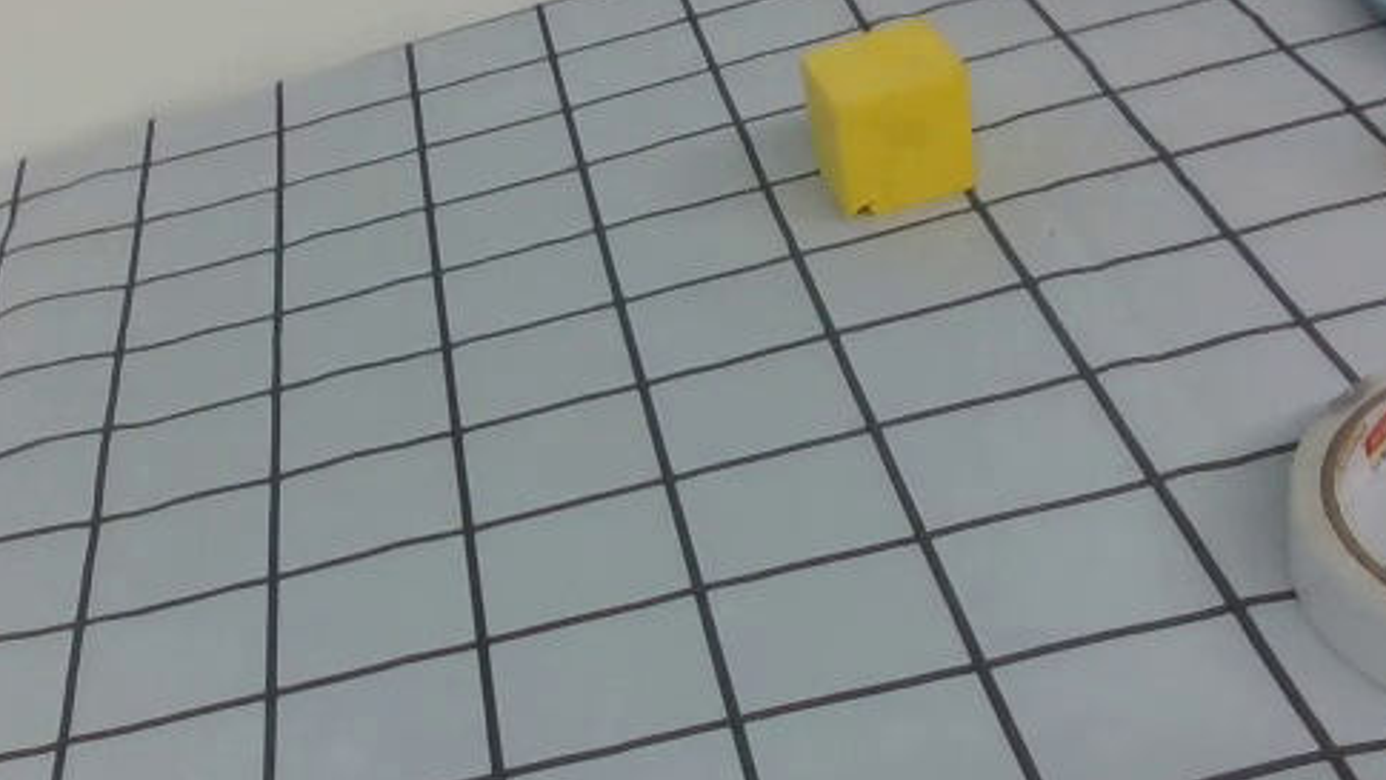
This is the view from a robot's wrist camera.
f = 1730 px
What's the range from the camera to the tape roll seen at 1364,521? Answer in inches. 13.3
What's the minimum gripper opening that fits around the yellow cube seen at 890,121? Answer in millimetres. 41
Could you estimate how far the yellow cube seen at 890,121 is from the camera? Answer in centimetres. 44.8
